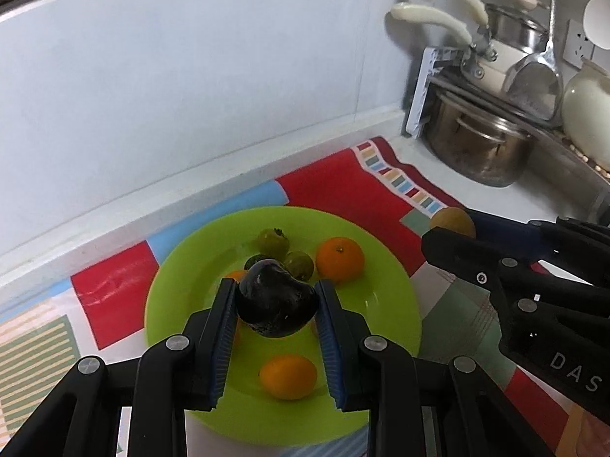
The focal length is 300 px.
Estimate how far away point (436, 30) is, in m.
0.409
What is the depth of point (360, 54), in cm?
33.6
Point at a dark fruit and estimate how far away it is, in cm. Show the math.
Pixel: (275, 303)
Edges: (242, 278), (304, 325)
Apparent size = sqrt((304 - 242)**2 + (325 - 278)**2) = 78 px
Real size ~ 2.8 cm
Distance from the camera = focal length * real size / apparent size = 300 * 2.8 / 78 = 10.8 cm
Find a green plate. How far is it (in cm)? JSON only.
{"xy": [248, 414], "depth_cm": 16.2}
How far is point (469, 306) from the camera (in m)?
0.236
